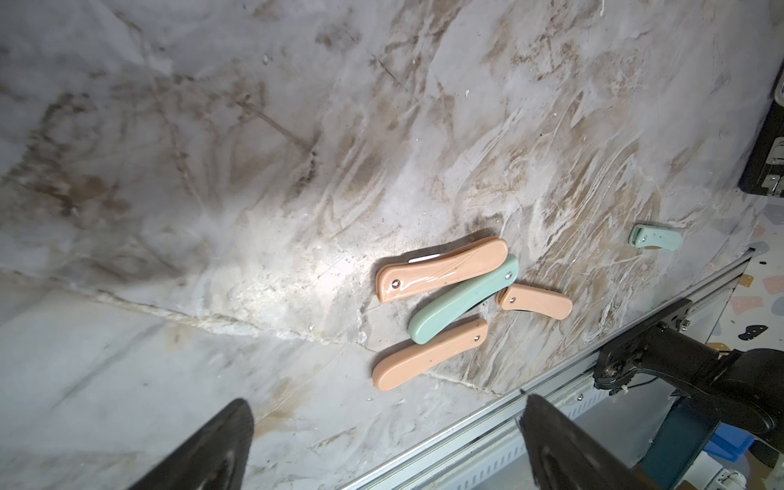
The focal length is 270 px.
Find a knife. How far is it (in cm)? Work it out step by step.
Pixel: (475, 290)
Edge pixels: (409, 335), (518, 260)
Span in the image = sqrt((518 - 409)**2 + (335 - 260)**2) = 132 px
Actual span ~ 9.7 cm
Depth = focal length * actual span / span in the image = 270 * 9.7 / 132 = 19.8 cm
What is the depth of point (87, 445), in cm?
13.5
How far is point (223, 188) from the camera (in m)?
0.121
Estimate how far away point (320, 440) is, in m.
0.200
